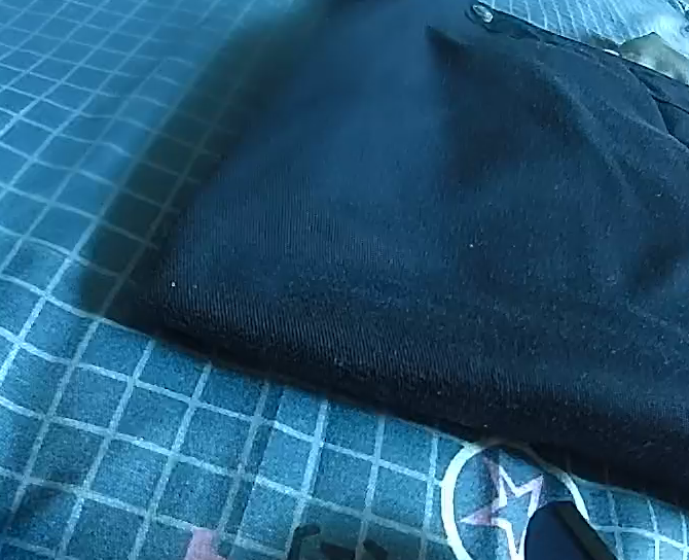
farther from camera: pixel (678, 43) than pixel (527, 487)? Yes or no?
Answer: yes
Pixel (216, 433) — depth (inches)? Tell me briefly.
Answer: It's about 4.6 inches away.
how far is it pixel (115, 170) to pixel (285, 172)
Give it in inches. Tell me briefly.
Answer: 1.7 inches or so.
which of pixel (419, 452) and pixel (285, 172) does the camera see from farther away
Tell me briefly.
Answer: That would be pixel (285, 172).
I'm checking: pixel (115, 170) further than 3.3 inches from the camera? Yes or no?
Answer: yes
Tell me if pixel (371, 257) is nearer to the camera than 9 inches. Yes or no?
Answer: yes
Pixel (678, 43) to pixel (527, 487), how far (inches)? Tell me briefly.
Answer: ~20.8 inches
